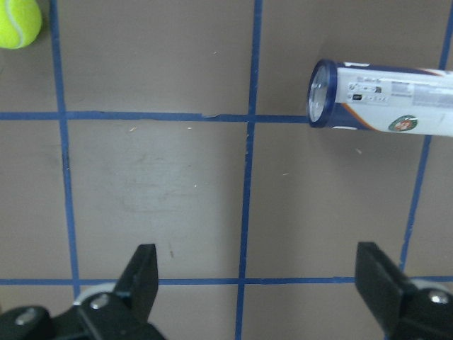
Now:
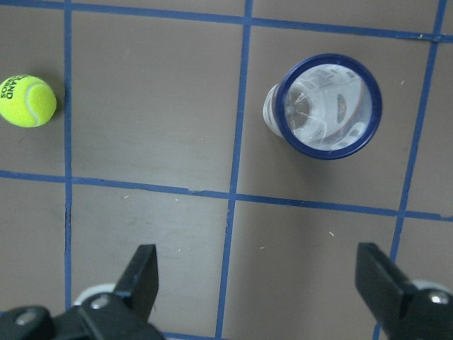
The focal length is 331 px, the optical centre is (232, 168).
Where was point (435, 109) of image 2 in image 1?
out of view
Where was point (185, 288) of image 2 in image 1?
[206, 228]
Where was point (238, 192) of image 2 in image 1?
[257, 113]
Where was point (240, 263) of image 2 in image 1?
[264, 194]
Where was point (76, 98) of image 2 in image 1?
[63, 15]
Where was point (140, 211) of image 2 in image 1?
[149, 145]
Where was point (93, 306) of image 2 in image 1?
on the gripper
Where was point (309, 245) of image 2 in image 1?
[337, 167]
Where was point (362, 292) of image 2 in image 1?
on the gripper
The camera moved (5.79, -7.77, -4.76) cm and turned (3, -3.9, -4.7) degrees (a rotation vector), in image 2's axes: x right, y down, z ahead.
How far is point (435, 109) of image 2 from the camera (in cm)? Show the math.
Same point in image 1: out of view, so can't triangulate
Estimated depth ≈ 44.0 cm
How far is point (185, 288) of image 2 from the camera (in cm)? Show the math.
Same point in image 1: (206, 228)
Lens distortion: small
With the camera's turn undone = (206, 228) rotated by (-3, 3.9, 4.7) degrees = (223, 244)
Shift in y = 244 − 288 = -44 px
Pixels from centre = 244 − 168 = 76 px
Depth = (focal length × move down − pixels from centre × move ahead) / shift = (331 × (-7.77) − 76 × (-4.76)) / (-44) = (-2571.87 − (-361.76)) / (-44) = -2210.11 / (-44) = 50.2 cm
